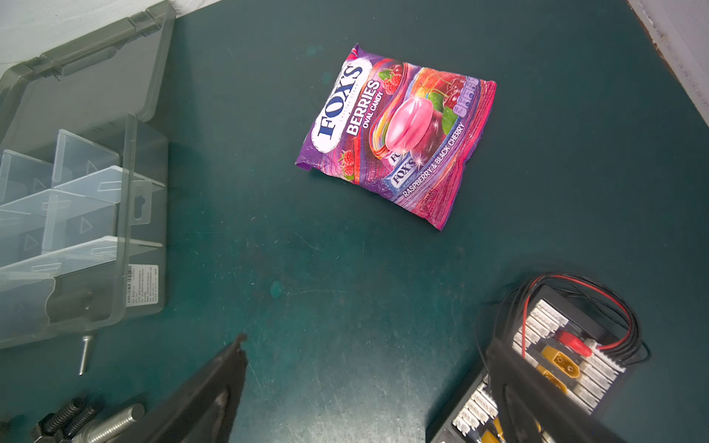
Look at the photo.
Where along the depth axis is the thin screw at (84, 358), counting from the camera, in inches?
~10.0 inches
You're trying to reach the thin screw at (84, 358). Move left or right?
left
Project the fingertip-to-purple candy bag at (395, 134) vector onto the approach axis: how long is it, in inches?
~6.3 inches
